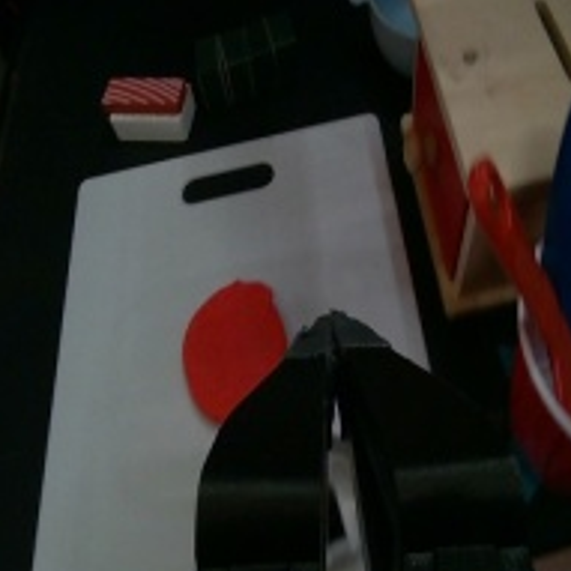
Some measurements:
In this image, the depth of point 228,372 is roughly 0.321 m.
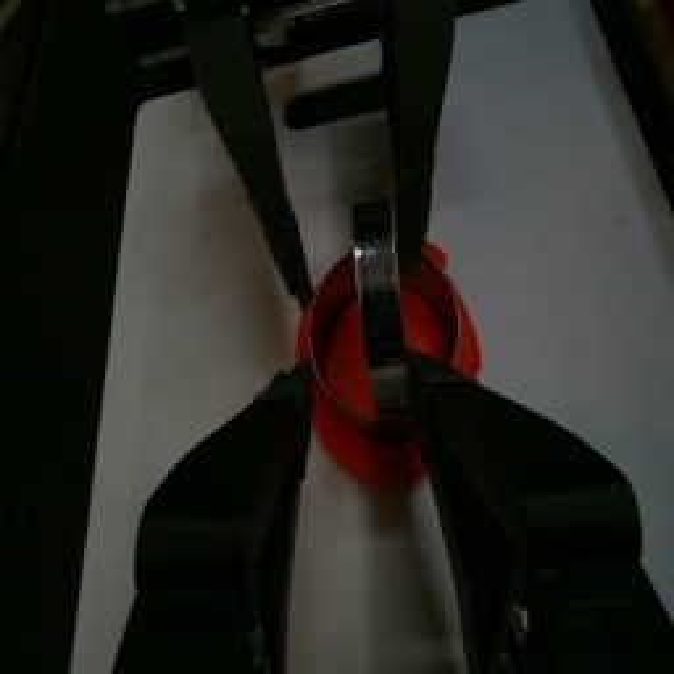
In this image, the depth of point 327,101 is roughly 0.228 m.
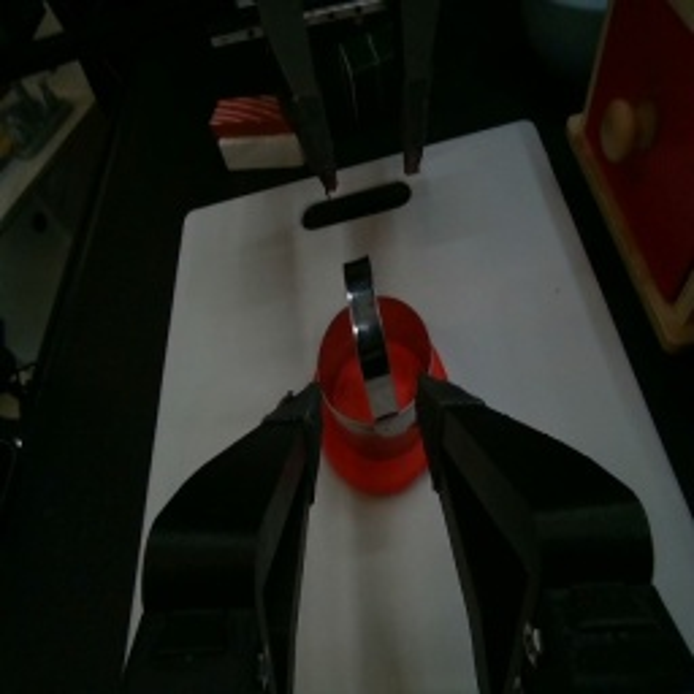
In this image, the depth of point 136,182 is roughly 0.358 m.
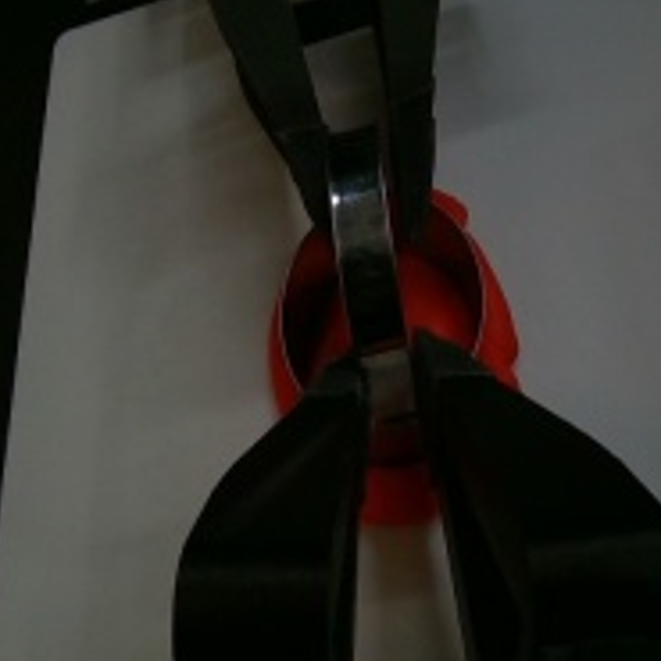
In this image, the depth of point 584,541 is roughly 0.071 m.
